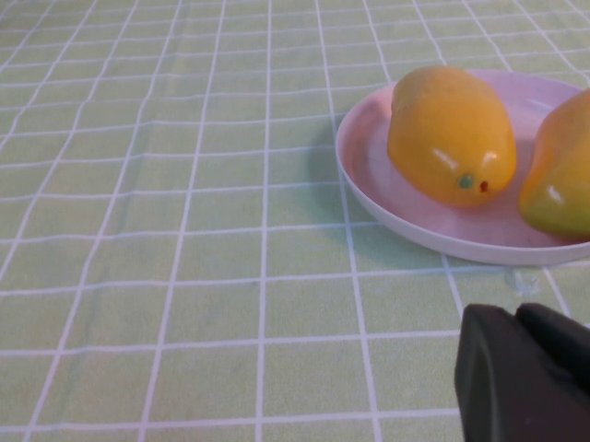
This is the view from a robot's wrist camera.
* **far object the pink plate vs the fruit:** pink plate
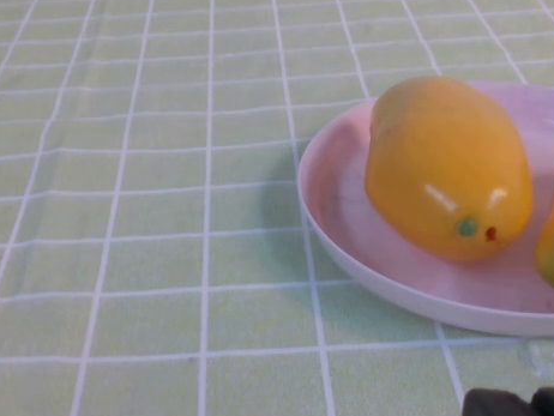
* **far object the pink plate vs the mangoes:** pink plate
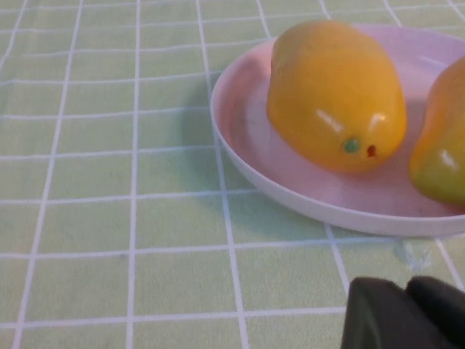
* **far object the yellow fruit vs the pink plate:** pink plate
